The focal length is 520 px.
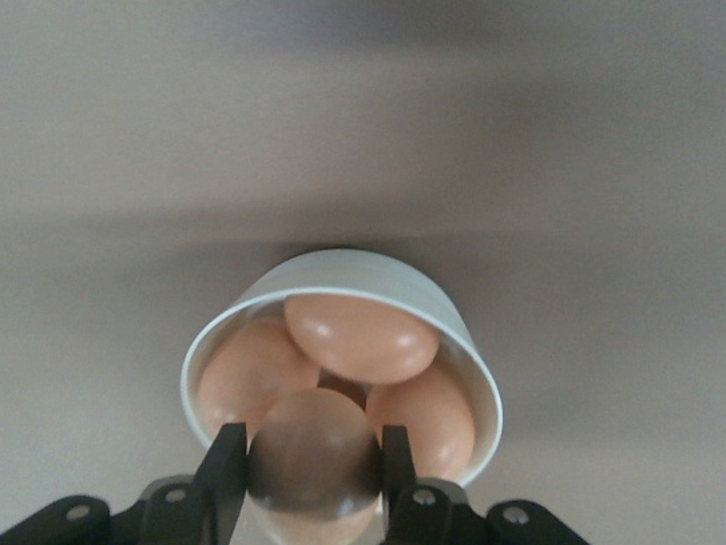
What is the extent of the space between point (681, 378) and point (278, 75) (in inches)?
8.26

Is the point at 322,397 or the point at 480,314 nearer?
the point at 322,397

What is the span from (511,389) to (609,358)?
4.4 cm

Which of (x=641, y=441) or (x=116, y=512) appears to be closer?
(x=641, y=441)

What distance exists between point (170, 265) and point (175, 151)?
53 mm

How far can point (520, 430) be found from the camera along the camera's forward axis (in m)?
0.26

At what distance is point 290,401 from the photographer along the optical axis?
0.505 feet

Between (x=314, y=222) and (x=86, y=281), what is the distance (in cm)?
11.3

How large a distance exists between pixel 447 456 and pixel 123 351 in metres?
0.17

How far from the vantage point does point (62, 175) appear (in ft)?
0.66

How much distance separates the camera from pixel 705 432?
0.24 meters

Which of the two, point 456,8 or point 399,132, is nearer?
point 456,8

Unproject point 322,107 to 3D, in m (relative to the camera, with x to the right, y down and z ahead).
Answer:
(-0.014, -0.057, 0.178)

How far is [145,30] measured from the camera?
0.555 feet

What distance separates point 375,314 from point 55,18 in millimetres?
147

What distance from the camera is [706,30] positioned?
0.509 ft

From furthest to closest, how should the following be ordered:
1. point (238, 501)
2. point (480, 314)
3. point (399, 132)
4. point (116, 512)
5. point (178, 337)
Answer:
point (116, 512), point (178, 337), point (480, 314), point (399, 132), point (238, 501)

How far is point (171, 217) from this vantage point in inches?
8.17

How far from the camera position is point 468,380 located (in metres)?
0.20

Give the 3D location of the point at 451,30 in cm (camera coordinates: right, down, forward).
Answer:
(2.8, -7.6, 16.1)

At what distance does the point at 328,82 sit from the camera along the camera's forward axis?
0.569ft

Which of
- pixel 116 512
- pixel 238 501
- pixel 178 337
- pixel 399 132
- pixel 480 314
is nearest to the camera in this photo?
pixel 238 501

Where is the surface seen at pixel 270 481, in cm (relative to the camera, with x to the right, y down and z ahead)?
(-2.5, 5.8, 14.2)
